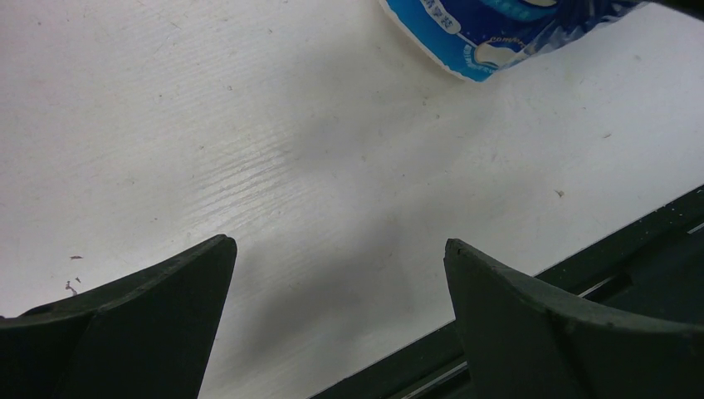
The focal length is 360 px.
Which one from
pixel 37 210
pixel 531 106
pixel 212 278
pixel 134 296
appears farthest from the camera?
pixel 531 106

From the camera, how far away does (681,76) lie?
9.29 inches

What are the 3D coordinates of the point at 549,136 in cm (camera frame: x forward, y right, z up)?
(22.2, 12.4, 4.2)

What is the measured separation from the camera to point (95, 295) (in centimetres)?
8.5

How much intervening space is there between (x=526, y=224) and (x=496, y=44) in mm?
110

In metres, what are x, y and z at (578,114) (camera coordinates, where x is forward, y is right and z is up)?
(0.225, 0.144, 0.057)

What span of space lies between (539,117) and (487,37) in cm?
8.9

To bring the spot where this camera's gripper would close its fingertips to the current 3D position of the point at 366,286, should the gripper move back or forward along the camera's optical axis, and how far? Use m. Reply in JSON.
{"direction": "forward", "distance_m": 0.053}

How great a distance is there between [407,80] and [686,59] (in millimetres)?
194

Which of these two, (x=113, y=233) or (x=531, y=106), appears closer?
(x=113, y=233)

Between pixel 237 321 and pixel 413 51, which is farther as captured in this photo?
pixel 413 51

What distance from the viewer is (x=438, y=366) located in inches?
8.09

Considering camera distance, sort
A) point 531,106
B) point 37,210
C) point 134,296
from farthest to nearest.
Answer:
point 531,106 → point 37,210 → point 134,296

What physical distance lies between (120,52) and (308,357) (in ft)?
0.64

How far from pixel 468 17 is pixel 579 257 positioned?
160 mm

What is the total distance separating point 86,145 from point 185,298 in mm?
134

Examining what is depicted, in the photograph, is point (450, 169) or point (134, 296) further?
point (450, 169)

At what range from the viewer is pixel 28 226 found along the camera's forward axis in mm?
182

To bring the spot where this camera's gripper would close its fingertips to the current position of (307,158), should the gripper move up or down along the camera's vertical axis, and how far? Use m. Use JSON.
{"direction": "up", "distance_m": 0.043}

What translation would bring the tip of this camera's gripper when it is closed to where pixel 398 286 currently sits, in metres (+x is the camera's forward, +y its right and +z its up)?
(0.056, 0.033, -0.030)

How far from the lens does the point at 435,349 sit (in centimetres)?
20.6

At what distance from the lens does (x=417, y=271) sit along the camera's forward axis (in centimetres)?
20.7

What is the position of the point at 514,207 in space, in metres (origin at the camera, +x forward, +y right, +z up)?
(0.217, 0.099, -0.002)

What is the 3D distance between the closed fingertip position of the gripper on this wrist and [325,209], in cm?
5.5

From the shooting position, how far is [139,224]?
0.620 ft

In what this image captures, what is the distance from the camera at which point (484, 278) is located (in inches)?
4.13

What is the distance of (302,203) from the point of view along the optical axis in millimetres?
201
